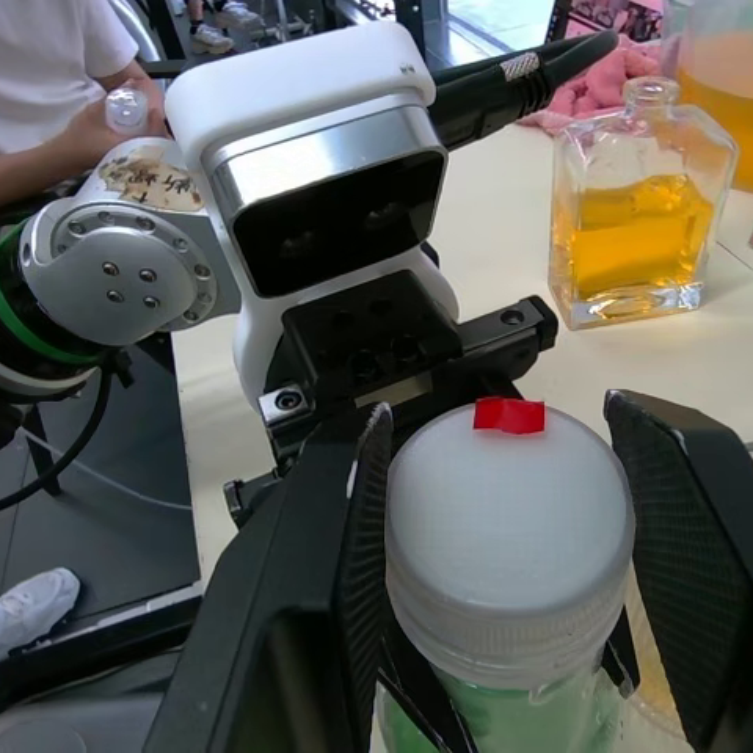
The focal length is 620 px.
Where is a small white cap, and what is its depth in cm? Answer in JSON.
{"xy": [512, 526], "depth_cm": 8.5}
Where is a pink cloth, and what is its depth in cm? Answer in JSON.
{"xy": [592, 94], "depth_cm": 58.3}
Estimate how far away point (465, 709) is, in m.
0.102
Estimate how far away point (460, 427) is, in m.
0.100
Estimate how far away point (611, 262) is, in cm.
37.8
